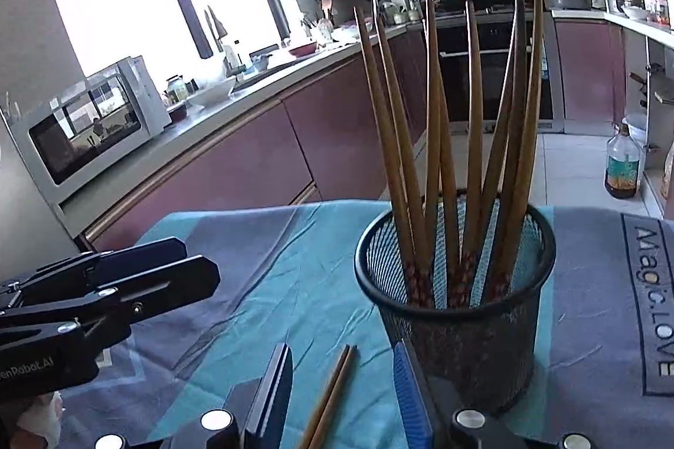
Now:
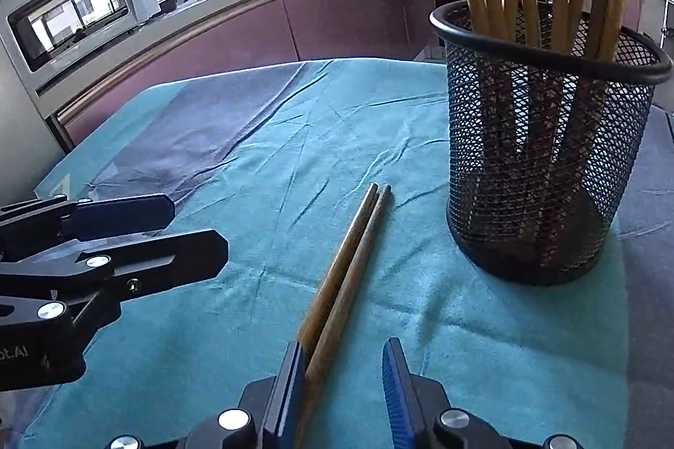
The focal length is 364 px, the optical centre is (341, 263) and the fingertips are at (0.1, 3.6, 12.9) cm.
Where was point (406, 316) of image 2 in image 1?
out of view
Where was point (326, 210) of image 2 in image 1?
[311, 367]
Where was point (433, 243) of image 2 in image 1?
[387, 395]
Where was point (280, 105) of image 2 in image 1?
[277, 255]
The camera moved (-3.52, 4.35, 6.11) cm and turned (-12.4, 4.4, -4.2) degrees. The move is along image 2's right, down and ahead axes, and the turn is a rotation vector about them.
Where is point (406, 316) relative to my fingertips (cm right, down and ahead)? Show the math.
In image 1: out of view, so can't triangulate
Estimated depth ≈ 14.1 cm
Right of the camera = (x - centre x) · depth / focal length = (406 - 341) · 14.1 / 364 = 2.5 cm
Down from the camera = (y - centre y) · depth / focal length = (316 - 263) · 14.1 / 364 = 2.1 cm
Offset = (right, down, depth) - fingertips = (2.5, 2.1, 14.1) - (0.1, 3.6, 12.9) = (2.4, -1.5, 1.2) cm
Between the fingers? no
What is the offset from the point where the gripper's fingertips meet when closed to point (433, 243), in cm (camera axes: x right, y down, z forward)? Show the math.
In image 1: (387, 395)
Lens distortion: small
Corrected for the turn = (387, 395) rotated by (12.4, -4.4, 4.2) degrees = (351, 312)
Parallax in x = 351 - 433 = -82 px
Pixels from centre = 351 - 341 = 10 px
Depth = (focal length · move right - pixels from centre · move ahead) / parallax = (364 · (-3.52) - 10 · 6.11) / (-82) = (-1281.28 - 61.1) / (-82) = -1342.38 / (-82) = 16.4 cm
Right of the camera = (x - centre x) · depth / focal length = (433 - 341) · 16.4 / 364 = 4.1 cm
Down from the camera = (y - centre y) · depth / focal length = (243 - 263) · 16.4 / 364 = -0.9 cm
Offset = (right, down, depth) - fingertips = (4.1, -0.9, 16.4) - (0.1, 3.6, 12.9) = (4.0, -4.5, 3.5) cm
Between the fingers? no
